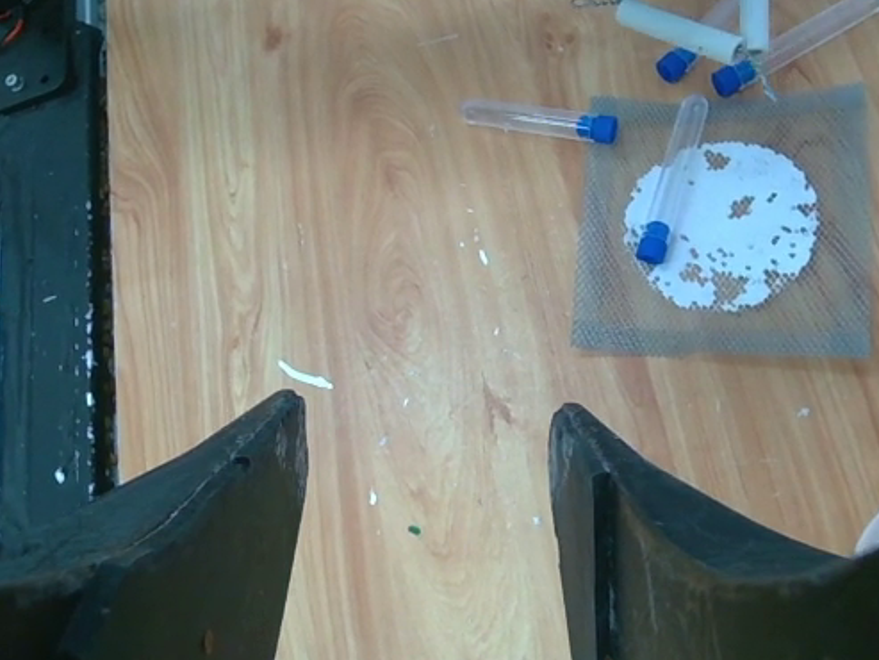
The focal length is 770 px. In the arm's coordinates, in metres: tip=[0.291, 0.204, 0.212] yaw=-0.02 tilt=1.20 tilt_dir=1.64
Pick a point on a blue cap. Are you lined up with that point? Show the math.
Blue cap: pixel (676, 63)
Where the gripper would land if it went straight down: (548, 502)
Gap right in the picture ≈ 0.071 m
Gap up in the picture ≈ 0.202 m
Picture right, in the arm's axes = (cos(yaw), sin(yaw)) = (cos(-0.02), sin(-0.02)) = (1.000, -0.020)
Picture up, in the arm's axes = (-sin(yaw), cos(yaw)) = (0.020, 1.000)
Move = gap right × picture right + gap up × picture up = 0.071 × (1.000, -0.020) + 0.202 × (0.020, 1.000) = (0.075, 0.201) m
New position = tip + move = (0.291, 0.204) + (0.075, 0.201) = (0.366, 0.405) m
Distance to move = √(0.075² + 0.201²) = 0.215 m
Lined up (within 0.02 m)? 0.215 ≥ 0.02, so no
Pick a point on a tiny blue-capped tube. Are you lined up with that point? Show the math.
Tiny blue-capped tube: pixel (492, 113)
Where the gripper would land if it went straight down: (548, 502)
Gap right in the picture ≈ -0.020 m
Gap up in the picture ≈ 0.194 m
Picture right, in the arm's axes = (cos(yaw), sin(yaw)) = (cos(-0.02), sin(-0.02)) = (1.000, -0.020)
Picture up, in the arm's axes = (-sin(yaw), cos(yaw)) = (0.020, 1.000)
Move = gap right × picture right + gap up × picture up = -0.020 × (1.000, -0.020) + 0.194 × (0.020, 1.000) = (-0.016, 0.194) m
New position = tip + move = (0.291, 0.204) + (-0.016, 0.194) = (0.275, 0.398) m
Distance to move = √((-0.016)² + 0.194²) = 0.195 m
Lined up (within 0.02 m)? 0.195 ≥ 0.02, so no
